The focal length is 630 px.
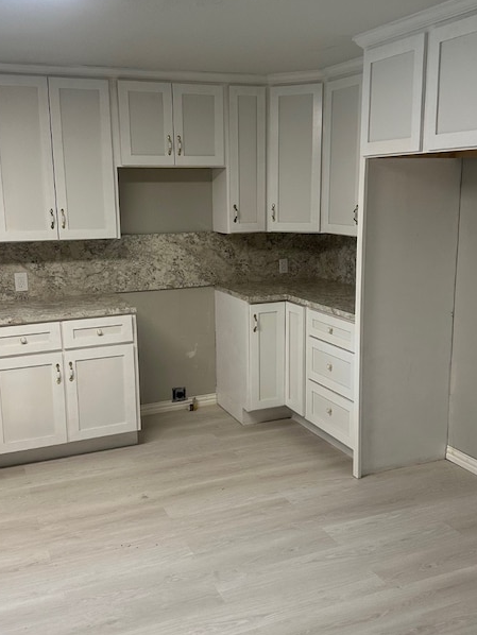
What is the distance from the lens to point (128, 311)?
3.81 meters

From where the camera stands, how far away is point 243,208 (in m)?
4.28

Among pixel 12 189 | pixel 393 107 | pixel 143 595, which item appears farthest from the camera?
pixel 12 189

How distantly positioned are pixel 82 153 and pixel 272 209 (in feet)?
4.30

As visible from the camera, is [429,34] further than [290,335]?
No

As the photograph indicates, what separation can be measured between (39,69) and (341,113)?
1.82 m

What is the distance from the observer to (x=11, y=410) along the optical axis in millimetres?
3604

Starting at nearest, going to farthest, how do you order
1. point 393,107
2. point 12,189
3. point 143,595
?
point 143,595, point 393,107, point 12,189

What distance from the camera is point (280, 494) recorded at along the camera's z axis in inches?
132

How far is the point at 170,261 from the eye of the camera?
4.47 metres

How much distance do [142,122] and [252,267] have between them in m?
1.36

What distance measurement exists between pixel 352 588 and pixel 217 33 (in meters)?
2.55

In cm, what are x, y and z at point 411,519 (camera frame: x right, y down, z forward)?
(84, 98, 308)

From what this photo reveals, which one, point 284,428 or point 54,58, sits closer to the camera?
point 54,58

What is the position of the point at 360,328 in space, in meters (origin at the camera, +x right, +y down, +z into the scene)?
(0.65, 0.06, 3.37)

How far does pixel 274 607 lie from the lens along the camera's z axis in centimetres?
245

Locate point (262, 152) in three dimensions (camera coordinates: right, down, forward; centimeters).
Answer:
(16, -112, 425)

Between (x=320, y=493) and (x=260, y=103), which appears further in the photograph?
(x=260, y=103)

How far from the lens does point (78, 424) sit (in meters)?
3.79

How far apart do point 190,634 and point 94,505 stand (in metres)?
1.12

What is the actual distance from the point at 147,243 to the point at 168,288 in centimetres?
36

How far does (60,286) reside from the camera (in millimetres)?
4181

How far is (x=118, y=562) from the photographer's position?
9.03 feet
